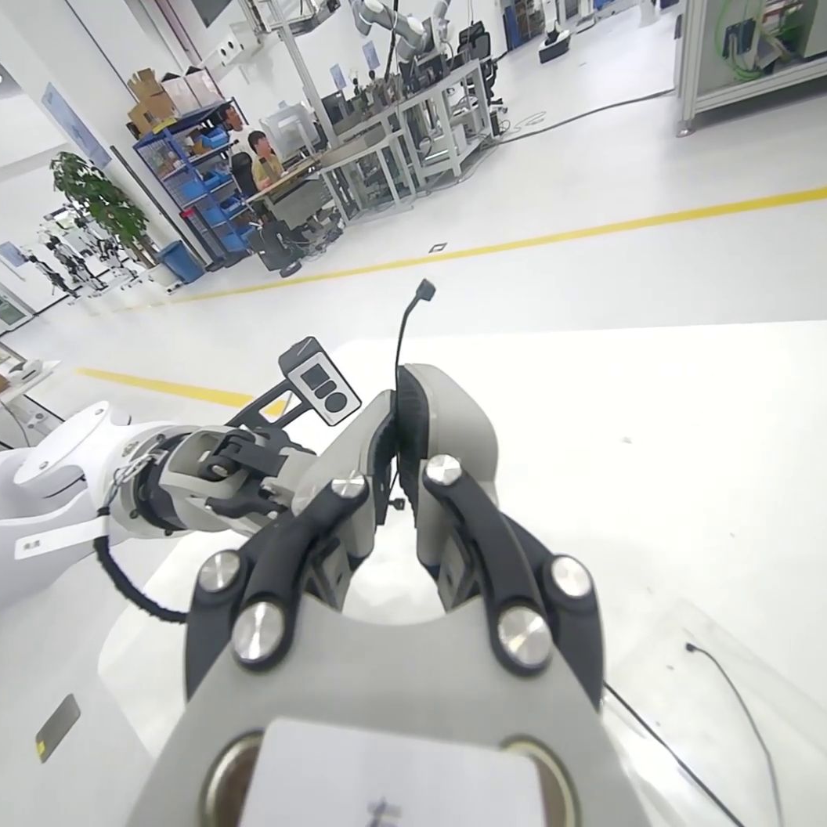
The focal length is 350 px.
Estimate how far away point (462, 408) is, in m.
0.101
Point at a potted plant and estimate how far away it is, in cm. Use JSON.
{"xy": [77, 179], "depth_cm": 424.3}
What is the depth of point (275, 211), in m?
3.763
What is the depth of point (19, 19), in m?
3.339
